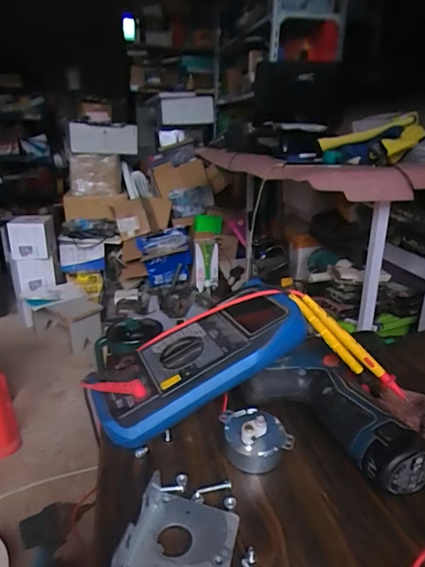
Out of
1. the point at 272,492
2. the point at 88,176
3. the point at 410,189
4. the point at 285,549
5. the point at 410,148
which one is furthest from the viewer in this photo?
the point at 88,176

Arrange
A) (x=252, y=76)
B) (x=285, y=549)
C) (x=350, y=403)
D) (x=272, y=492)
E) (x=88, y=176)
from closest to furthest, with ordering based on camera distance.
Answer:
(x=285, y=549) < (x=272, y=492) < (x=350, y=403) < (x=252, y=76) < (x=88, y=176)

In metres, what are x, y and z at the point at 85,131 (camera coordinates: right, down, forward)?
(-0.702, -0.842, 2.288)

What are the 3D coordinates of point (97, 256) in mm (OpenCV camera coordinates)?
(-638, -152, 2297)

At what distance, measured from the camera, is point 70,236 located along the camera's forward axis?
238.8 cm

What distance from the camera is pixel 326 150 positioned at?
1.20m

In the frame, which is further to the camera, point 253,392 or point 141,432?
point 253,392

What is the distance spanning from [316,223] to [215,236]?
0.69 metres

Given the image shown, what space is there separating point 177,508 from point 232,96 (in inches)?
98.84

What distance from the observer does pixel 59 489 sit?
122.7 centimetres

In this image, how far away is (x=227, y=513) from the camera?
288mm

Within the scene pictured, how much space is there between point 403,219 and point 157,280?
1.32m

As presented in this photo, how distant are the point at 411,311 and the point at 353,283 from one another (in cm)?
23.4

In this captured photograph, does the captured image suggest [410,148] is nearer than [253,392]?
No

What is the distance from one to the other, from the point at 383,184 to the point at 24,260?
174.3 cm

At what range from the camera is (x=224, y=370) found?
34.7cm

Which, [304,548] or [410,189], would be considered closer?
[304,548]

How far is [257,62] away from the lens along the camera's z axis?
205.5 cm

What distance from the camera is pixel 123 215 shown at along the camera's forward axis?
234.2 cm

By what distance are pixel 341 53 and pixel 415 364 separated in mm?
2056

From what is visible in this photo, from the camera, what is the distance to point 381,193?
3.310ft

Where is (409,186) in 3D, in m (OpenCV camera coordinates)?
(0.495, -0.245, 1.041)

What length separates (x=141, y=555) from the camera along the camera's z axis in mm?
258
